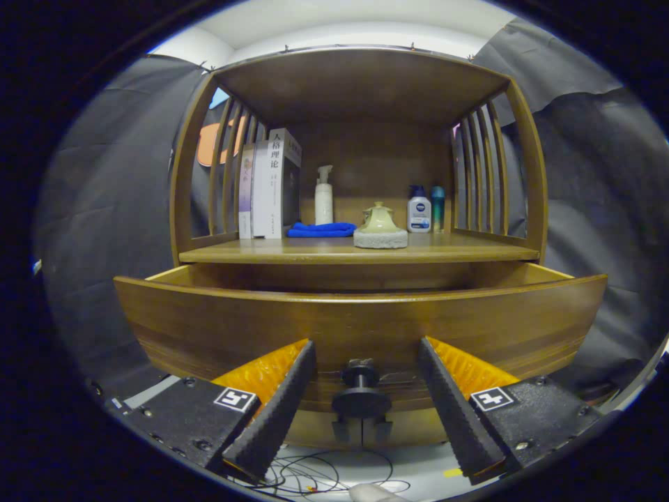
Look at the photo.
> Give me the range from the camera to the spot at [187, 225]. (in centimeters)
29.0 cm
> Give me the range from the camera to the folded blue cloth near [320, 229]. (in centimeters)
45.6 cm
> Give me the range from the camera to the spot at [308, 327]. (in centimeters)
14.5 cm
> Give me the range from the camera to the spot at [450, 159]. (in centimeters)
52.3 cm
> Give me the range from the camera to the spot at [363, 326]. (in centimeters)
14.0 cm
